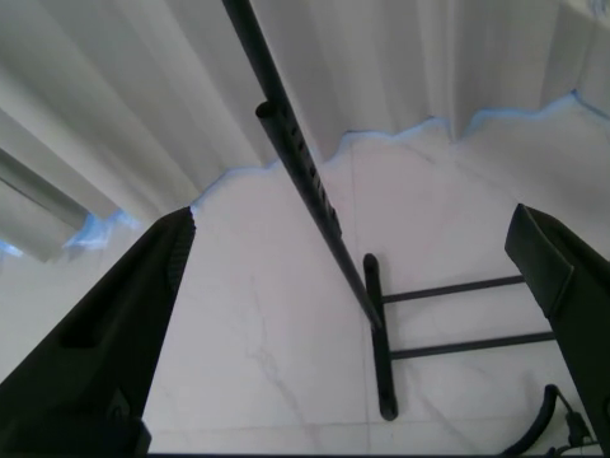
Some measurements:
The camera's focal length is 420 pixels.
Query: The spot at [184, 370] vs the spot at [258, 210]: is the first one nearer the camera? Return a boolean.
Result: True
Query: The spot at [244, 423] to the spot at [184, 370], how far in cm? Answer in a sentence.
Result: It's about 22.1 centimetres.
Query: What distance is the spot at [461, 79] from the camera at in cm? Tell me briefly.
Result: Roughly 108.8 centimetres from the viewpoint.
